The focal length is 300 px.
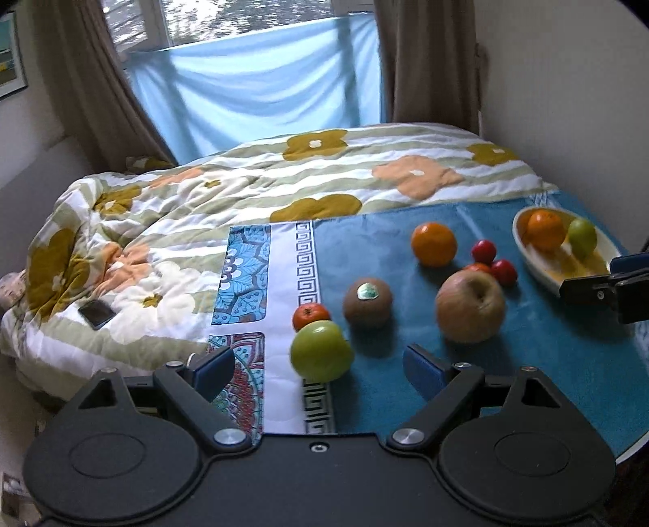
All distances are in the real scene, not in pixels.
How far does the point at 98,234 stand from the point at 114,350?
1.580 feet

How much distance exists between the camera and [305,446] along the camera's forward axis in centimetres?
6.1

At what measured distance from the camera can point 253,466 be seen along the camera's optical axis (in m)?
0.053

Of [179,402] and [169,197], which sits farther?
[169,197]

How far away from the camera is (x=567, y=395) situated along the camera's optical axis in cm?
20.7

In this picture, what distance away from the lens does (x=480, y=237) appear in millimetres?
386

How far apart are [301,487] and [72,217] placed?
3.373 feet

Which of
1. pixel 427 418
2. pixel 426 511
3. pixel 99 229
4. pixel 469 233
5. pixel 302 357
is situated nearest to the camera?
pixel 426 511

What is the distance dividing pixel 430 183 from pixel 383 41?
35.78 inches

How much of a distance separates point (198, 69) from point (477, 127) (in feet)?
4.887

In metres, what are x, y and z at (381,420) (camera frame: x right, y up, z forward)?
(0.053, -0.120, 0.237)

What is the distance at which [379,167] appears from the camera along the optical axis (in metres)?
0.955

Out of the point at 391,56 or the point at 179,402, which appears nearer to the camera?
the point at 179,402

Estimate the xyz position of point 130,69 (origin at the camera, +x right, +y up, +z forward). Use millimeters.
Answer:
(-1001, 1122, 1062)

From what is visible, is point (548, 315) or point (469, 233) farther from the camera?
point (469, 233)

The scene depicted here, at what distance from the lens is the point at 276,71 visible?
126.6 centimetres

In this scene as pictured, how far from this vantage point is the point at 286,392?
0.875ft

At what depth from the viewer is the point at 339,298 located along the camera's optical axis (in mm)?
343

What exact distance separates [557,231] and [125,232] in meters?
1.135

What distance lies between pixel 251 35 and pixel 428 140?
1014 mm

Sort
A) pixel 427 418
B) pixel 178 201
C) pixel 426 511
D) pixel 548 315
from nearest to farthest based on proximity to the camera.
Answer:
pixel 426 511, pixel 427 418, pixel 548 315, pixel 178 201

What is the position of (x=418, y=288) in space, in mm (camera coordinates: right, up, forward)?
(115, -9, 337)

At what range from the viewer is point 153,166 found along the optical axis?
1.371 meters
